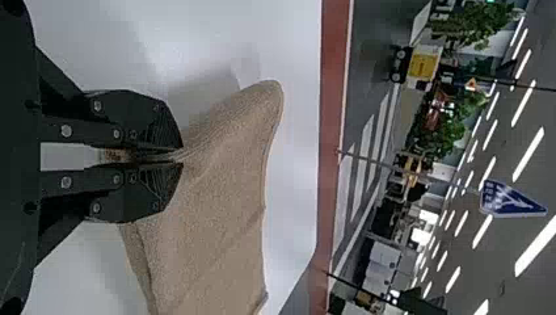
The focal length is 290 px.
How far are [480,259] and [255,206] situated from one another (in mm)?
7032

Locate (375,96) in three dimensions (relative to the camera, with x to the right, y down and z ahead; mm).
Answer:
(1560, -957, 4534)

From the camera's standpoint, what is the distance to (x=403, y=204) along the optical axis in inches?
339.62

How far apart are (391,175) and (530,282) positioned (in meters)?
4.718

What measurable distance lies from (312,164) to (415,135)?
34.154 ft

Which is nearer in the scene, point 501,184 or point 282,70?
point 282,70

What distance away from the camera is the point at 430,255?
29.832ft

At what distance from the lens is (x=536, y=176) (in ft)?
15.668

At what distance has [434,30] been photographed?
7.092 meters

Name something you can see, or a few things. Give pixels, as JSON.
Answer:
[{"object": "towel", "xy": [209, 223]}]

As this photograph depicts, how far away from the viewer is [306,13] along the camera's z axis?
0.364m

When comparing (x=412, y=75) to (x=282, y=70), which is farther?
(x=412, y=75)

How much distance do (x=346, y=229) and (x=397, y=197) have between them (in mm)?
3543

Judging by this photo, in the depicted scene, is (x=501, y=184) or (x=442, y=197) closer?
(x=501, y=184)

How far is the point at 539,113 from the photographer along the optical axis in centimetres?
561.6

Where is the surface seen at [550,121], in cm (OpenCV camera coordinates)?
(484.5, -62.1, 501.5)

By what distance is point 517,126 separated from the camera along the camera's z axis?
22.149ft

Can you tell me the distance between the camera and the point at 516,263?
14.172 ft
